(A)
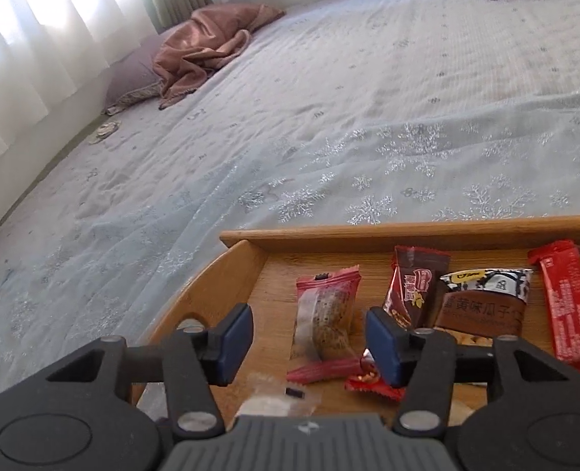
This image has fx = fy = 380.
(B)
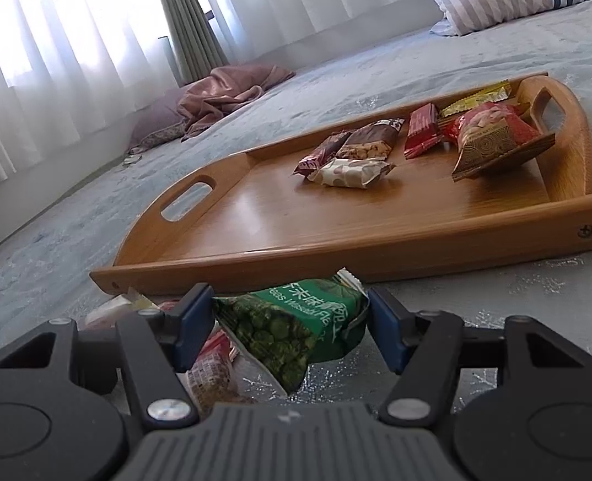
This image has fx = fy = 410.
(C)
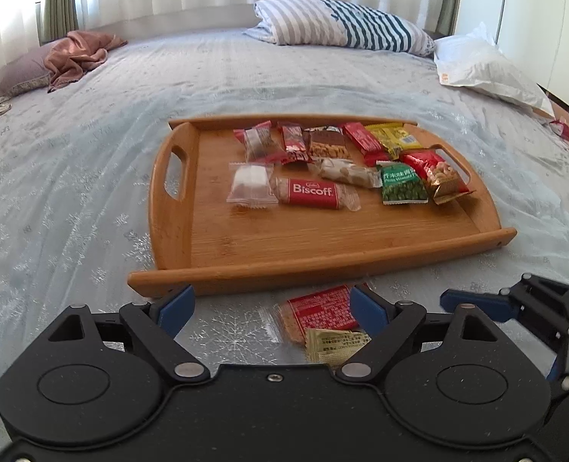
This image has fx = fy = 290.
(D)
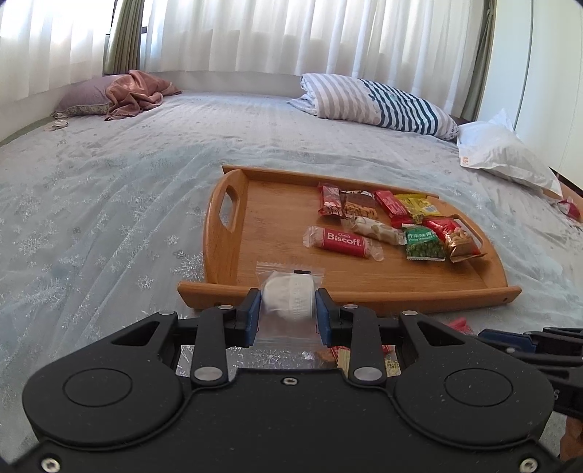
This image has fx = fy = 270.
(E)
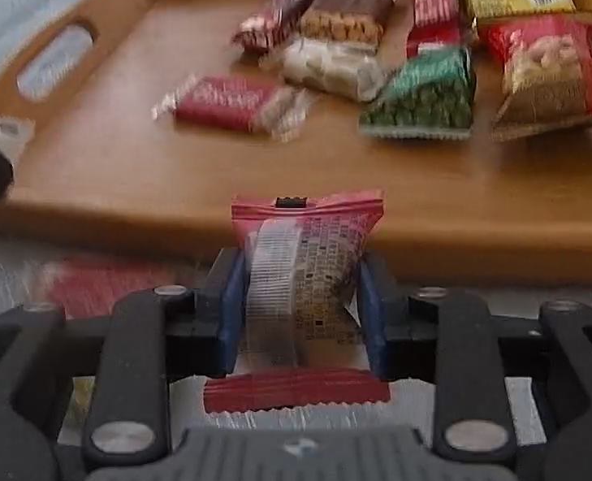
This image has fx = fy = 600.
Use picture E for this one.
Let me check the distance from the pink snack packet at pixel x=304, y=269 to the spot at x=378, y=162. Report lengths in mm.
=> 139 millimeters
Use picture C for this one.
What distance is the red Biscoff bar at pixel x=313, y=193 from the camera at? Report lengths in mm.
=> 273 millimeters
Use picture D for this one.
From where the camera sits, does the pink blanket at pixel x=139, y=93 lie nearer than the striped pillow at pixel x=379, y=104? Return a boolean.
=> true
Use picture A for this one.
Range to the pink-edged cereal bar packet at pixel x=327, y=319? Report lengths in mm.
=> 206 millimeters
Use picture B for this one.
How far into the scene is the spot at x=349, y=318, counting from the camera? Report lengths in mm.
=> 129 millimeters
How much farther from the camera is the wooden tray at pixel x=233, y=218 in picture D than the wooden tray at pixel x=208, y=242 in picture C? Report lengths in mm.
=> 70 millimeters
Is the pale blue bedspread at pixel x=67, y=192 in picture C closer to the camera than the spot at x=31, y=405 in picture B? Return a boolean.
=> false
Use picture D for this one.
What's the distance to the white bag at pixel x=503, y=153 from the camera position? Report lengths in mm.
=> 808 millimeters
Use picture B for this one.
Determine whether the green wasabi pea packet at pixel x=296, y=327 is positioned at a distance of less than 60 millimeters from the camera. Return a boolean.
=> false
